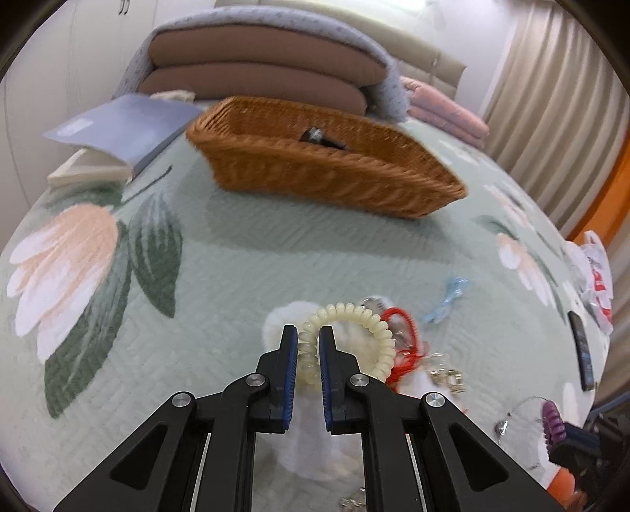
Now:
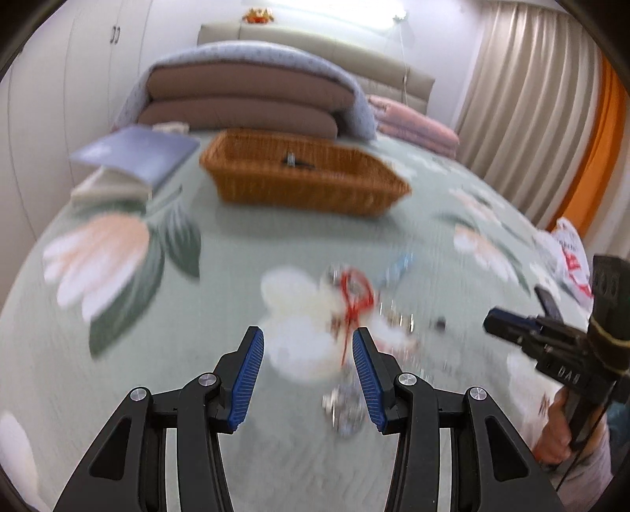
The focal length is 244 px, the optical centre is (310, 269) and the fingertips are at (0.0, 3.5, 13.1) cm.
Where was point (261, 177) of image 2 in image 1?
[273, 156]
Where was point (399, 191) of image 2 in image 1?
[452, 187]
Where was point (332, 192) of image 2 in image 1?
[369, 182]
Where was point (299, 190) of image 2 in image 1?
[323, 179]
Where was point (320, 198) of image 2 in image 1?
[350, 190]
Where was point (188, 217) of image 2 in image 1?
[170, 210]
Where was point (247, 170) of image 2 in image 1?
[255, 146]
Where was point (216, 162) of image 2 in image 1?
[212, 133]
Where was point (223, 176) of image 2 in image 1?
[218, 153]
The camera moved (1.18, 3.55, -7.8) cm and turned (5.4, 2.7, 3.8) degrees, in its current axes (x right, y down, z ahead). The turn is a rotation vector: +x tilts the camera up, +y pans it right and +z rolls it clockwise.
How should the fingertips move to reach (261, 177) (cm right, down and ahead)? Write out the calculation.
Same point in image 1: (273, 156)
Lens distortion: small
With the camera's turn undone = (273, 156) rotated by (-5.4, -2.7, -3.8) degrees = (256, 185)
Parallax in y = 185 - 177 = 8 px, too small to triangulate
Depth ~ 25.7 cm
Right of the camera ~ -5.5 cm
Down from the camera ~ -10.4 cm
Offset = (right, down, depth) - fingertips = (-5.5, -10.4, 25.7) - (0.0, 3.5, 13.1) = (-5.5, -13.9, 12.6) cm
Would closing now pinch that exact spot? no
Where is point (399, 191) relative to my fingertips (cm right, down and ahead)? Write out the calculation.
Same point in image 1: (452, 187)
Lens distortion: too large to triangulate
Depth ~ 29.4 cm
Right of the camera ~ 11.7 cm
Down from the camera ~ -10.3 cm
Offset = (right, down, depth) - fingertips = (11.7, -10.3, 29.4) - (0.0, 3.5, 13.1) = (11.7, -13.8, 16.3) cm
Would closing now pinch that exact spot? no
